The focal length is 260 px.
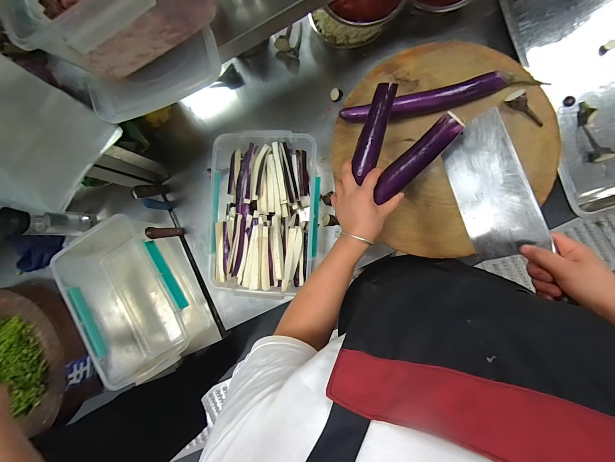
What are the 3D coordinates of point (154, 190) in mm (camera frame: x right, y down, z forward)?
(-432, -115, 740)

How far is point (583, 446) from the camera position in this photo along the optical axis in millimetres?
154

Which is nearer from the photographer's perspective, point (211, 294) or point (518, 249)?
point (518, 249)

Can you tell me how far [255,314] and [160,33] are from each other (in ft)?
2.055

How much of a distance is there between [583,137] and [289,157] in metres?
0.695

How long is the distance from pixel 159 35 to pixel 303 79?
0.422 metres

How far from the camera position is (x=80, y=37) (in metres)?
0.333

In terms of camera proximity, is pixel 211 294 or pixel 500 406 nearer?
pixel 500 406

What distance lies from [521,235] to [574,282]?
0.087m

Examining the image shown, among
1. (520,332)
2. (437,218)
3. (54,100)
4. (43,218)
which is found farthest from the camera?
(43,218)

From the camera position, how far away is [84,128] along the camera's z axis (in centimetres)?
44.5

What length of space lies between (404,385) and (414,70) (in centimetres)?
63.8

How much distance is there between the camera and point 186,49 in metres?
0.422

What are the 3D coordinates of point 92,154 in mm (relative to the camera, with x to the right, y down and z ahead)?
(-397, -142, 485)

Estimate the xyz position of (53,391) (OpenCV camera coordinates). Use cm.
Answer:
(-68.8, 43.3, 70.9)

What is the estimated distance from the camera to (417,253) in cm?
58.0

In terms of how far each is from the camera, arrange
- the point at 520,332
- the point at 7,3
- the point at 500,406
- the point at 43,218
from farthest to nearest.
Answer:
the point at 43,218
the point at 7,3
the point at 520,332
the point at 500,406

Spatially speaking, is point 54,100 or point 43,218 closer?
point 54,100

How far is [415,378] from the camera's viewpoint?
0.205 m

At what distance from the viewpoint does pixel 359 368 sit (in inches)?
8.79

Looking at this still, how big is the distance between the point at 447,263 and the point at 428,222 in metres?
0.102

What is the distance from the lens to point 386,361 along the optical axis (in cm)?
22.3

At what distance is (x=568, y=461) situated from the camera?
15.4cm
